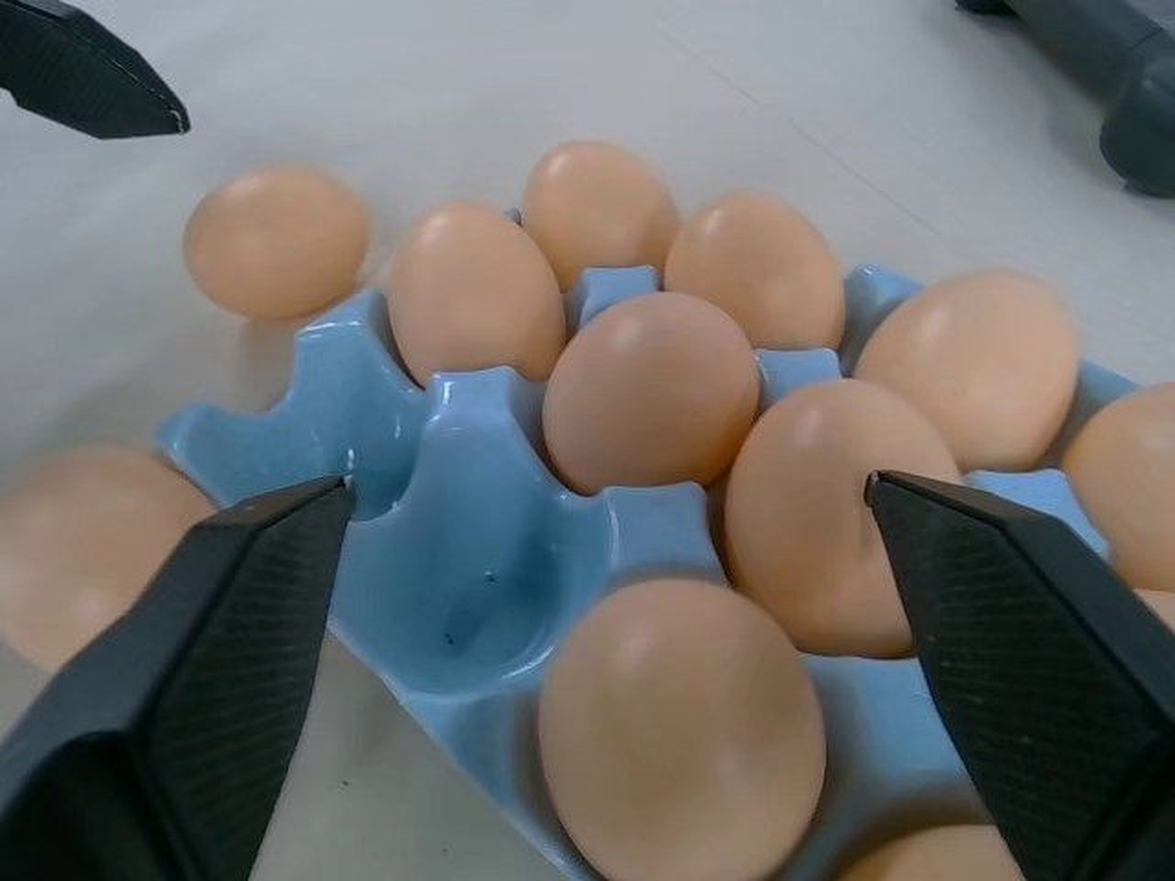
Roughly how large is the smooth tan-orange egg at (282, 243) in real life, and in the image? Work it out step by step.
True span ≈ 4.9 cm
Edge pixels: (184, 243), (368, 243)
Span in pixels = 368 - 184 = 184 px
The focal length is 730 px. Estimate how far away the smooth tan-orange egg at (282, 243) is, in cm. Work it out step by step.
Distance = focal length · true span / span in pixels = 730 · 4.9 / 184 = 19.4 cm
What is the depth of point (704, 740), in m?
0.091
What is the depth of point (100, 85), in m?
0.166
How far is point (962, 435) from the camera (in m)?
0.150
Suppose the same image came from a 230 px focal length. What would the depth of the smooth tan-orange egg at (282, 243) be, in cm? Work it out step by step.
Distance = focal length · true span / span in pixels = 230 · 4.9 / 184 = 6.1 cm
